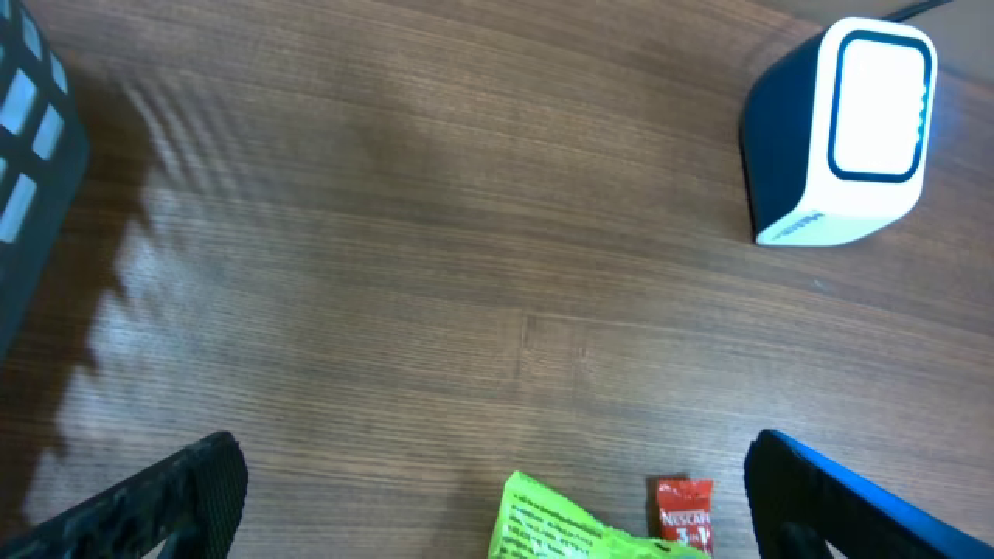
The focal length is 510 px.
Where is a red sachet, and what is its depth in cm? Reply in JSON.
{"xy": [682, 513], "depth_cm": 28.5}
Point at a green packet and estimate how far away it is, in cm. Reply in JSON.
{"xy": [567, 527], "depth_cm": 24.7}
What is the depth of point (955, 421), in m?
0.36
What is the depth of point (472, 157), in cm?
30.9
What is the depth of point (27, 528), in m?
0.22
